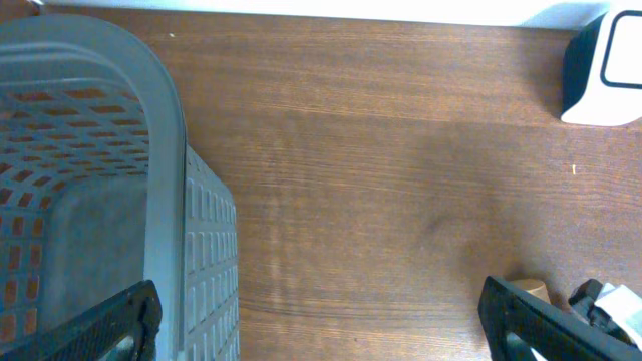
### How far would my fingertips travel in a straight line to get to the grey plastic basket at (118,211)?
430 mm

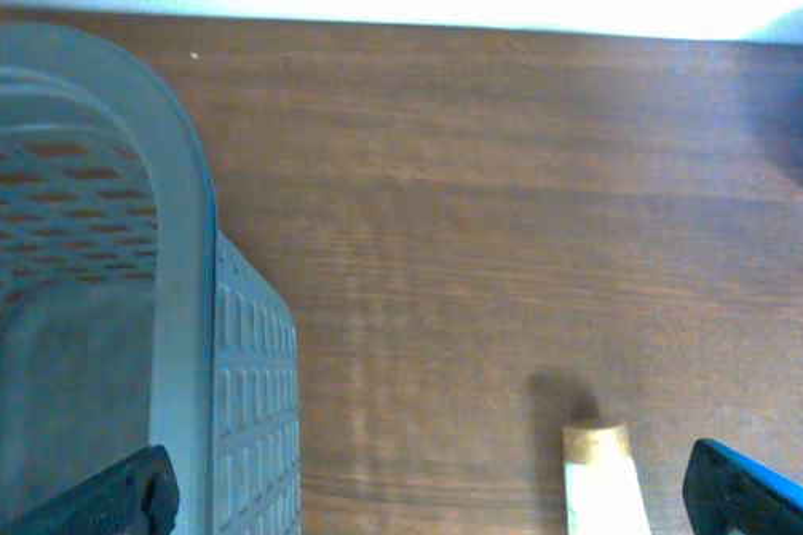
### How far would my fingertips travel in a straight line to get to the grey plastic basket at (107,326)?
432 mm

